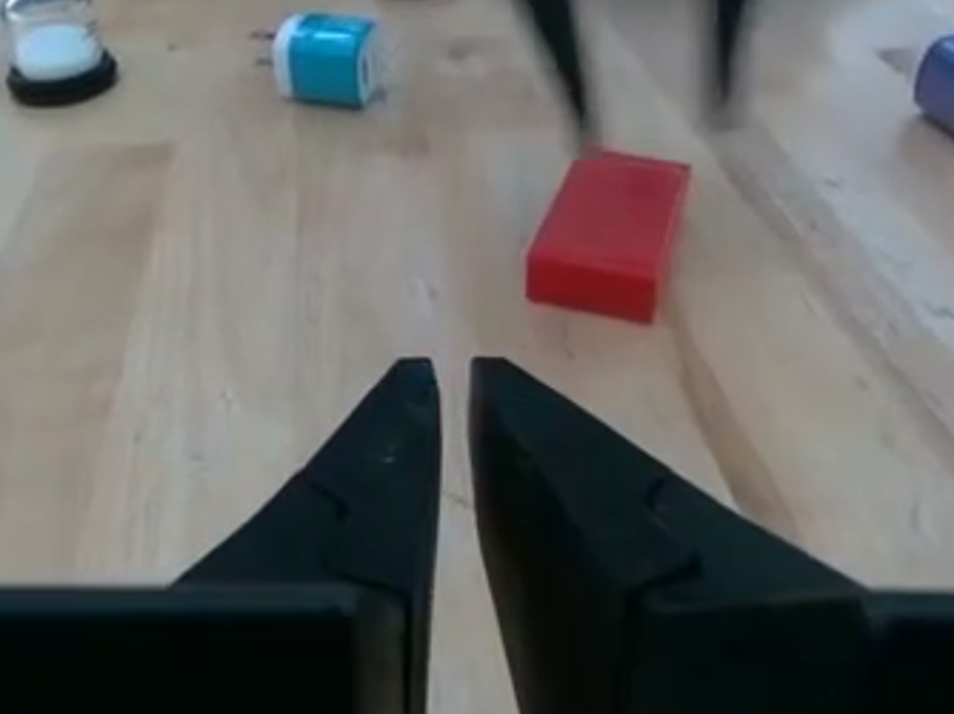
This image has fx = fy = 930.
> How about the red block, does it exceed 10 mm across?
yes
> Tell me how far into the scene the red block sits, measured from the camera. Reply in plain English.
That's 251 mm.
